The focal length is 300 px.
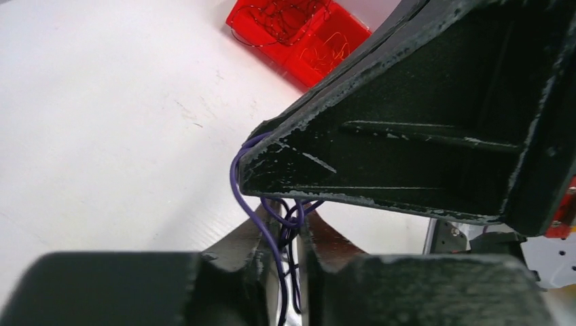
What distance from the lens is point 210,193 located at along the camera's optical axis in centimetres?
38.5

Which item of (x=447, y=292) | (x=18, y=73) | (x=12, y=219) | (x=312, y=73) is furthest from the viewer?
(x=312, y=73)

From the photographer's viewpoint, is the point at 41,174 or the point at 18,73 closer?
the point at 41,174

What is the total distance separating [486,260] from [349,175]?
0.066 m

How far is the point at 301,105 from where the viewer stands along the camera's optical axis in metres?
0.095

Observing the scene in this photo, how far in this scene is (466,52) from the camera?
82 mm

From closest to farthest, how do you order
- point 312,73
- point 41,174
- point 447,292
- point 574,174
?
point 447,292 < point 574,174 < point 41,174 < point 312,73

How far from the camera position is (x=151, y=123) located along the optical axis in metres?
0.392

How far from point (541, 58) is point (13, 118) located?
1.513 feet

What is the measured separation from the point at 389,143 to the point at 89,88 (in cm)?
42.3

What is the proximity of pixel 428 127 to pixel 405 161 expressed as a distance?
13 millimetres

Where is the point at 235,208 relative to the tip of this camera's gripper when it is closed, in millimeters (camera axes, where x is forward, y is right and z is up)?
(241, -74, -44)

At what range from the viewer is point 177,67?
449 mm

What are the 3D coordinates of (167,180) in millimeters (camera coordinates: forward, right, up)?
(368, -158, -24)

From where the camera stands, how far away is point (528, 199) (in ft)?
0.278

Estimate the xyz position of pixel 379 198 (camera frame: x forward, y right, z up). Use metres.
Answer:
(0.095, 0.029, -0.012)

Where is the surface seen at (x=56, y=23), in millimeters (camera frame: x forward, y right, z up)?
(399, -328, 193)

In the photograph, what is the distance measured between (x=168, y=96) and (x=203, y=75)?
0.231 feet

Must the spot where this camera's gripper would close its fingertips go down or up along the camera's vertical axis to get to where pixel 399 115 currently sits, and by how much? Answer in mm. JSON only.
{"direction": "up", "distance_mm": 33}

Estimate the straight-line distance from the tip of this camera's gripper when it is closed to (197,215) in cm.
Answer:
25.1

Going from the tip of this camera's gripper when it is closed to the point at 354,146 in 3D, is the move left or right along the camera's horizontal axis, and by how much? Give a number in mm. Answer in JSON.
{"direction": "right", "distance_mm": 21}

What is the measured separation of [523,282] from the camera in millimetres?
29

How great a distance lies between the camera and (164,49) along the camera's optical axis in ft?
1.488

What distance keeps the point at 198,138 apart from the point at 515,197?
1.263ft

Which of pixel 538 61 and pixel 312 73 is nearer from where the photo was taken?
pixel 538 61

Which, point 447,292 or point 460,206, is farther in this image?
point 460,206

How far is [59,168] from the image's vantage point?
32.4 cm
